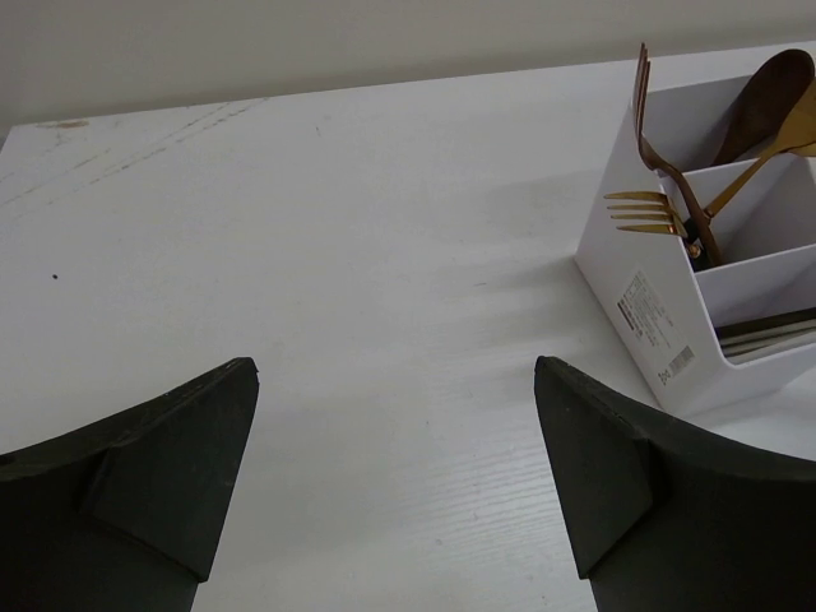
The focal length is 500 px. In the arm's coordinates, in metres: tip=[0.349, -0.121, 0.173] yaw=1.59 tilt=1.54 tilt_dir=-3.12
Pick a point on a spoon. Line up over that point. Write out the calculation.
Spoon: pixel (778, 86)
Spot straight below the gripper: (401, 517)
Gap right in the picture ≈ 0.213 m
Gap up in the picture ≈ 0.191 m
Picture right, in the arm's axes = (cos(yaw), sin(yaw)) = (cos(1.59), sin(1.59)) = (-0.019, 1.000)
Picture up, in the arm's axes = (-sin(yaw), cos(yaw)) = (-1.000, -0.019)
Move = gap right · picture right + gap up · picture up = 0.213 · (-0.019, 1.000) + 0.191 · (-1.000, -0.019) = (-0.195, 0.209) m
Goal = tip + move = (0.349, -0.121) + (-0.195, 0.209) = (0.154, 0.088) m
Length of the move = √((-0.195)² + 0.209²) = 0.286 m
Lined up already (within 0.02 m)? 0.286 ≥ 0.02, so no
